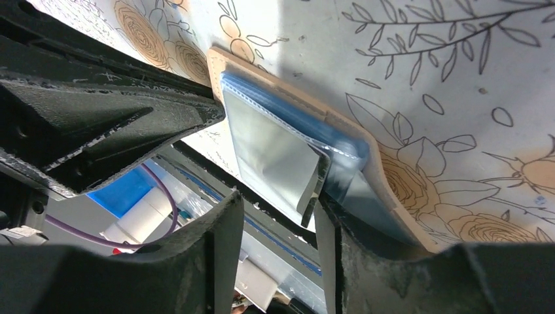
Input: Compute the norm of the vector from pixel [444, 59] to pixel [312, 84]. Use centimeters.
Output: Approximately 4 cm.
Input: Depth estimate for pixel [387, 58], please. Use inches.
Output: 3 in, roughly.
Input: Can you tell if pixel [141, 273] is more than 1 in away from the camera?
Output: Yes.
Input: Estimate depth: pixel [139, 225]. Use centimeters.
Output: Roughly 67 cm from the viewpoint.
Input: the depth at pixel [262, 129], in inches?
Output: Roughly 5 in.
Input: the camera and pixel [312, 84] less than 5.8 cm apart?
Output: No.
